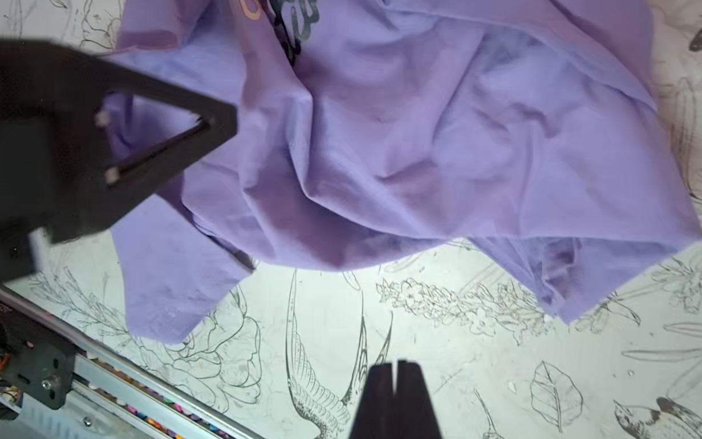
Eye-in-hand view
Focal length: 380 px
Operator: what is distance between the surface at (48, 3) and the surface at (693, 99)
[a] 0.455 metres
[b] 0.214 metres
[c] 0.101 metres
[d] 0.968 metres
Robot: a
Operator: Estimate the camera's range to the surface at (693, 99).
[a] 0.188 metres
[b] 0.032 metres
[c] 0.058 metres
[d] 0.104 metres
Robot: a
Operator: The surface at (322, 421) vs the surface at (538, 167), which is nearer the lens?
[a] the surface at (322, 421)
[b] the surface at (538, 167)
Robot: b
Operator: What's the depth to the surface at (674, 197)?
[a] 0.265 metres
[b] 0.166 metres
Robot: b
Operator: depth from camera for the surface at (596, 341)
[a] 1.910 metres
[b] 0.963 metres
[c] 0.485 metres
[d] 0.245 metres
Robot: d
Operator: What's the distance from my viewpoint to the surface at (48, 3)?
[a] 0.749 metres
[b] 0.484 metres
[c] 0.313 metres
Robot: c
